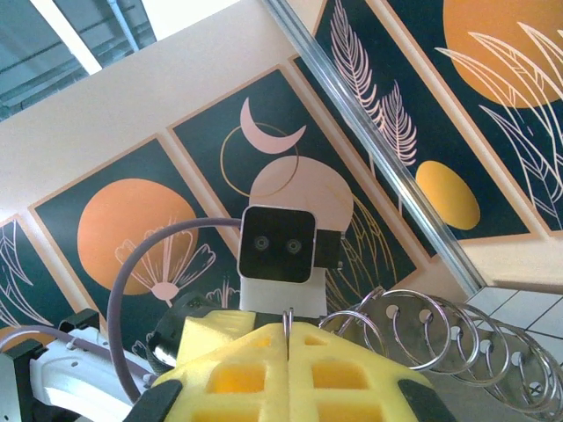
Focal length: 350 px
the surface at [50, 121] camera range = 0.777 m
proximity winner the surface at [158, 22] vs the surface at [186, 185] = the surface at [186, 185]
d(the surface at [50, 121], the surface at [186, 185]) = 0.334 m
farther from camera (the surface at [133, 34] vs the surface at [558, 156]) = the surface at [133, 34]
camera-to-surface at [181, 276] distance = 0.780 m
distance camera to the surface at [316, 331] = 0.083 m
